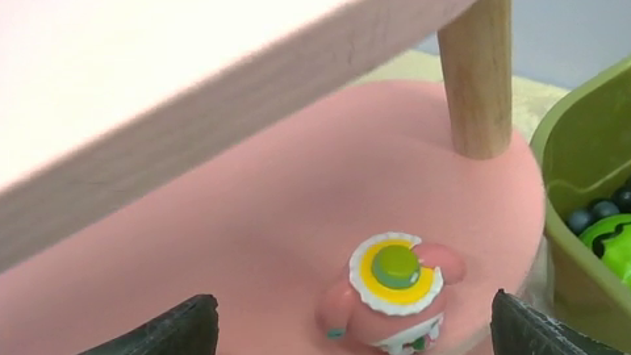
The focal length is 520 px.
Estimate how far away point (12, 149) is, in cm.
8.2
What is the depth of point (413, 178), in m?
0.267
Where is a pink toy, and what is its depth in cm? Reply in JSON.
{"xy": [388, 299], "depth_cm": 17.7}
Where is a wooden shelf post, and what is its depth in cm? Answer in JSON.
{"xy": [475, 44], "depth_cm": 20.4}
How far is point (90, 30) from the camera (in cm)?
9.4
